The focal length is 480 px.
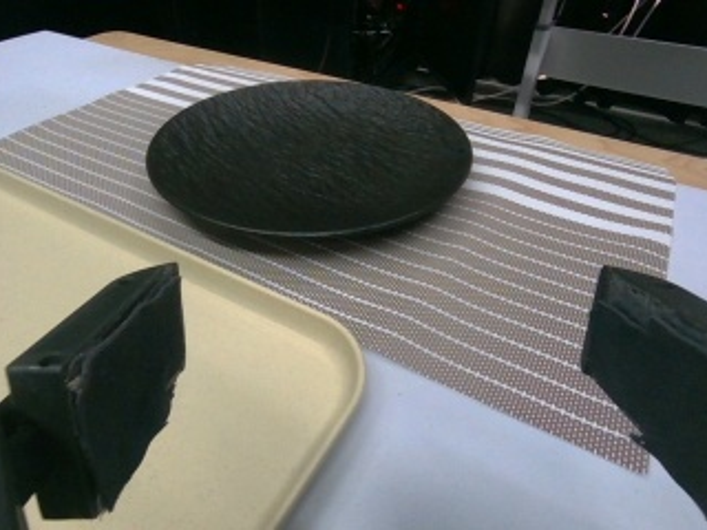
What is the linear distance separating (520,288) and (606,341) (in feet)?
0.546

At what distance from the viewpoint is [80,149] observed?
0.345m

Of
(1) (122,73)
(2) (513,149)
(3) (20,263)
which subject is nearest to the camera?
(3) (20,263)

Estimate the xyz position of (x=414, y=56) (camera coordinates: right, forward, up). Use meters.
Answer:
(0.257, 2.047, 0.888)

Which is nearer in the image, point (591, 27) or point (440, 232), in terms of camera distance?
point (440, 232)

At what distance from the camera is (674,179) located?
341mm

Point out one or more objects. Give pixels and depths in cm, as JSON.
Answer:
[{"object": "plate", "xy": [310, 155], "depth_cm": 32.8}]

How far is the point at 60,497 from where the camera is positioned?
0.064 metres

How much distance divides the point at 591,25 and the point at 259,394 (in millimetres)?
1872

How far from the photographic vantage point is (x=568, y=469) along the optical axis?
0.175 meters

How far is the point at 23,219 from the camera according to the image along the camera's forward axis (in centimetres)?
27.3

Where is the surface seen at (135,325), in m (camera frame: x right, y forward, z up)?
(-0.034, 0.073, -0.009)

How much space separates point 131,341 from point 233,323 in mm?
150

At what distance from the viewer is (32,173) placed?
0.319 metres

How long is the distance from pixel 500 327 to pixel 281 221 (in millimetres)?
125

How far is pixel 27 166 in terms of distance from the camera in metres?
0.325

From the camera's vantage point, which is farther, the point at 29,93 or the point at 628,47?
the point at 628,47

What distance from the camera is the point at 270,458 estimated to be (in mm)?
173
